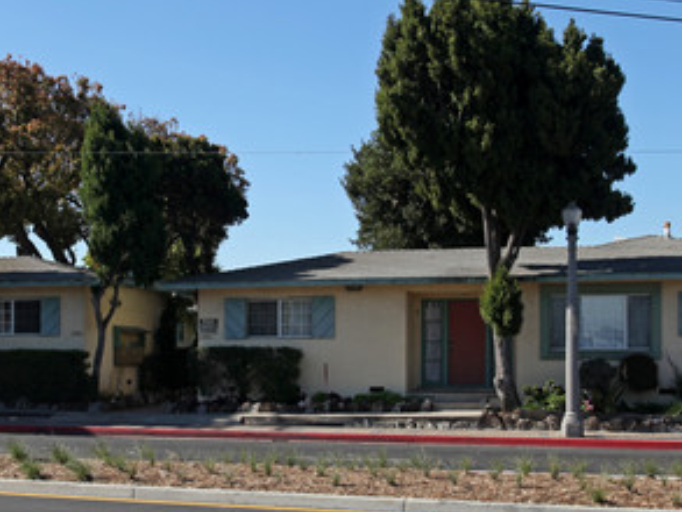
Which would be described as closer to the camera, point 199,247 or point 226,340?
point 226,340

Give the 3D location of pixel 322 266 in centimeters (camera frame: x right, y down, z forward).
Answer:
(-47, 26, 2615)

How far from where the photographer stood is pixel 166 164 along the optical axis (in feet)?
121

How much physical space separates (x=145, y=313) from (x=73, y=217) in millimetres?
7533

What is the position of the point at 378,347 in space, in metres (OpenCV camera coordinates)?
(0.84, 2.10, 24.60)

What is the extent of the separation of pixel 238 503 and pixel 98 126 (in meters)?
15.5

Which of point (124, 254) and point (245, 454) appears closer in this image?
point (245, 454)

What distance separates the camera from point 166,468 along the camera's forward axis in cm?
1310

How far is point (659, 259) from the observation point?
78.9 feet

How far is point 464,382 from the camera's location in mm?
25287

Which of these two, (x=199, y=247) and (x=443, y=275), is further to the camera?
(x=199, y=247)

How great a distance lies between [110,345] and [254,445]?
946cm

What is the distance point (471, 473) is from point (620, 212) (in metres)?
11.0

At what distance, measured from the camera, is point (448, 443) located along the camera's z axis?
19.6 meters

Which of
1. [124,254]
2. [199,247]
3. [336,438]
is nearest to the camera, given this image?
[336,438]

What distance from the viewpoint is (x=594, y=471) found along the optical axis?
13711 millimetres

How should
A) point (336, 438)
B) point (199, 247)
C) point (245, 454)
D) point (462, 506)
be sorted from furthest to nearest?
point (199, 247), point (336, 438), point (245, 454), point (462, 506)

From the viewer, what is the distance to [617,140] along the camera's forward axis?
22.5 metres

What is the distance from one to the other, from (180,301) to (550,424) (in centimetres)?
1344

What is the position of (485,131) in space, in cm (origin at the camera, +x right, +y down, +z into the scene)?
(277, -240, 2112)

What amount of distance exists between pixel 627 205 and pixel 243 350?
8.89 meters

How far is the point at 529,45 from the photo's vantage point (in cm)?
2175

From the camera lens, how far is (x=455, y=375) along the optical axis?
83.2 feet
